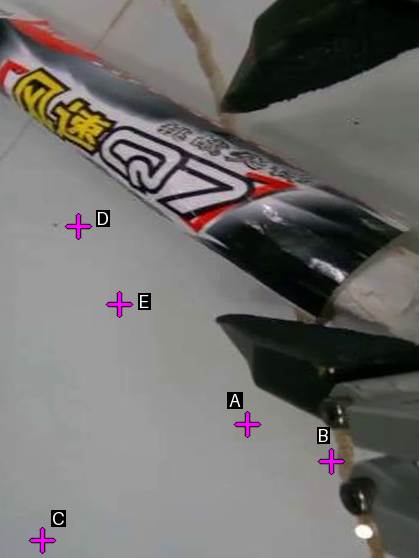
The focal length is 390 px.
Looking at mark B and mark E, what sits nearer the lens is mark B.
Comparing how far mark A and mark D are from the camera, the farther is mark D.
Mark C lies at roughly 7.6in from the camera.
